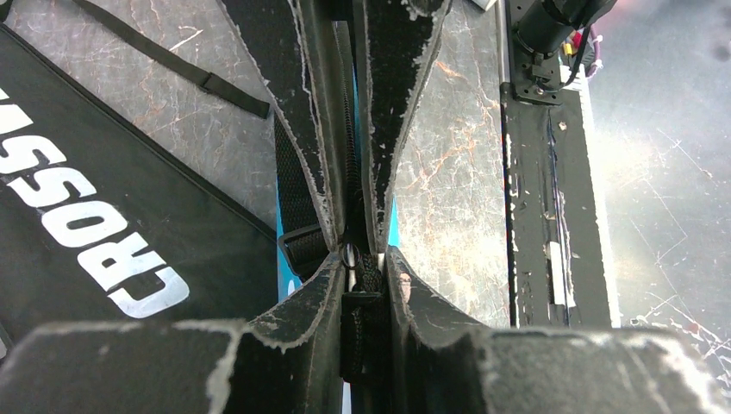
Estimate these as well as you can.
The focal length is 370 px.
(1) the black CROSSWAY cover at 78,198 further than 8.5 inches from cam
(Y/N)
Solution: Y
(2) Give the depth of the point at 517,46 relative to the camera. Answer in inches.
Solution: 19.8 inches from the camera.
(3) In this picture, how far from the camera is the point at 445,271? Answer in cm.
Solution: Somewhere near 39.5 centimeters.
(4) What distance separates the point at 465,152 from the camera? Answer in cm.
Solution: About 44.5 centimeters from the camera.
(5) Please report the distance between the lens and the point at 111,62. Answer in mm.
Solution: That's 391 millimeters.
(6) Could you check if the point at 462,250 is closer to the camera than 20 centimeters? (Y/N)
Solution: N
